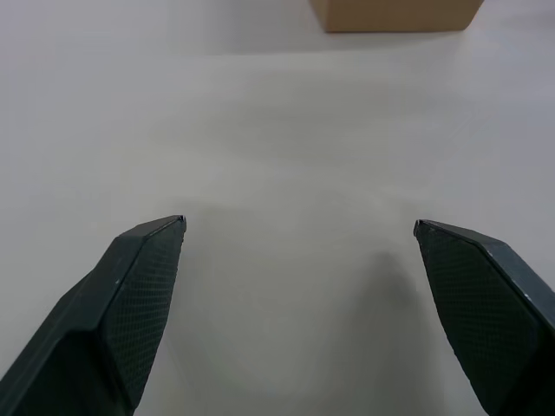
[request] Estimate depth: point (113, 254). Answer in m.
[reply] It's 0.068 m away.
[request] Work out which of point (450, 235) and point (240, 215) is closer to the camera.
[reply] Point (450, 235) is closer.
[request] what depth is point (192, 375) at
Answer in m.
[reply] About 0.088 m.
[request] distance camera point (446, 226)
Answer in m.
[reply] It's about 0.091 m away.
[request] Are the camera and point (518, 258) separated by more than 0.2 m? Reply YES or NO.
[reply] NO
